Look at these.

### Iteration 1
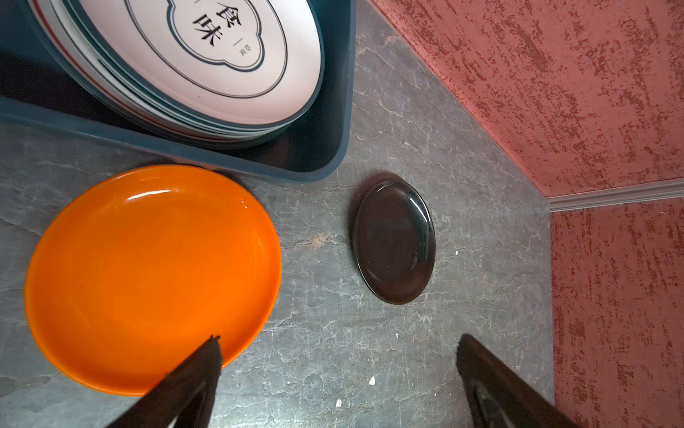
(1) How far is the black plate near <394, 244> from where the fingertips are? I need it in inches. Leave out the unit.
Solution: 9.3
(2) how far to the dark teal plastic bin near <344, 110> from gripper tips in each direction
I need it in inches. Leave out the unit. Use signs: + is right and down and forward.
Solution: [0.3, -2.6, 6.5]

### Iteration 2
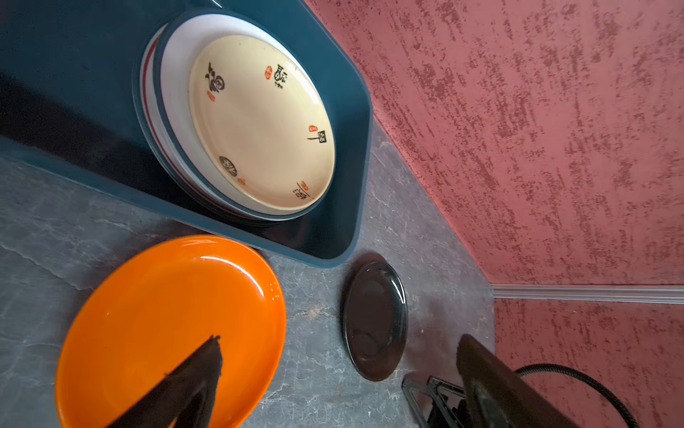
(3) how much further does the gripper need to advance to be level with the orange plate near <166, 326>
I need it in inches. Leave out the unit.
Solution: 2.6
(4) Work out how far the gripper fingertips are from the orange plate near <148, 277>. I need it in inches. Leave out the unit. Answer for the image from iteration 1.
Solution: 6.2
